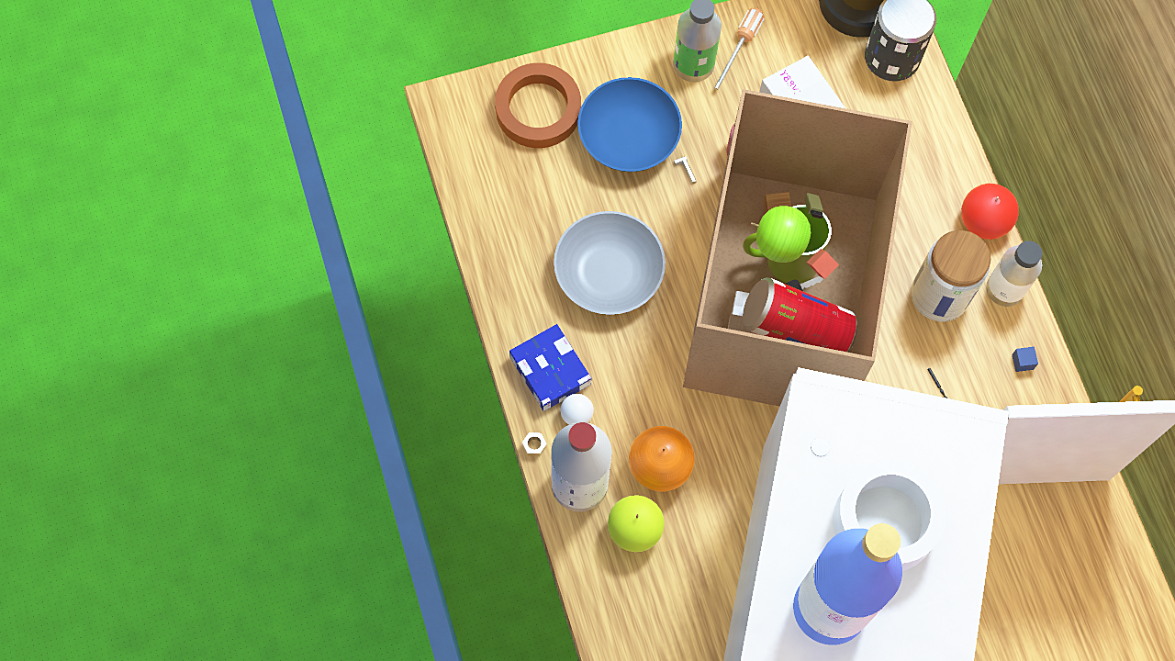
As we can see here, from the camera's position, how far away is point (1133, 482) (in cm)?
259.5

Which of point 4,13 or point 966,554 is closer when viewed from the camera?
point 966,554

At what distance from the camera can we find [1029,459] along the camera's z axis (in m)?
2.01

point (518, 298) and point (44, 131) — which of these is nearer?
point (518, 298)

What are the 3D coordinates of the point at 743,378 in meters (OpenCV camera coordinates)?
(0.184, 0.057, 2.073)

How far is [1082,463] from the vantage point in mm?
2032

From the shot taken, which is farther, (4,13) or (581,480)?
(4,13)

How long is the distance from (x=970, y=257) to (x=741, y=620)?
529 millimetres

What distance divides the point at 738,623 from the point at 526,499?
2.895 feet

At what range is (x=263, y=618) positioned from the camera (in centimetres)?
267.5

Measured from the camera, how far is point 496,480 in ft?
9.04

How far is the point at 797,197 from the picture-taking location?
2.23 meters

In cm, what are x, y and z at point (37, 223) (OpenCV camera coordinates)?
(-90.7, -17.6, 288.8)

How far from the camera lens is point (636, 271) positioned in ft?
7.20

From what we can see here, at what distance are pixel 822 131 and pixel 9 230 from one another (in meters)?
1.47

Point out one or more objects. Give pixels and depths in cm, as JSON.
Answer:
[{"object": "cube", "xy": [822, 263], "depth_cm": 207.0}, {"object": "plug", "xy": [813, 206], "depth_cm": 209.9}]

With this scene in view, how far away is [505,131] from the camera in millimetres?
2252

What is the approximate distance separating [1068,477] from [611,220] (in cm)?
63.6
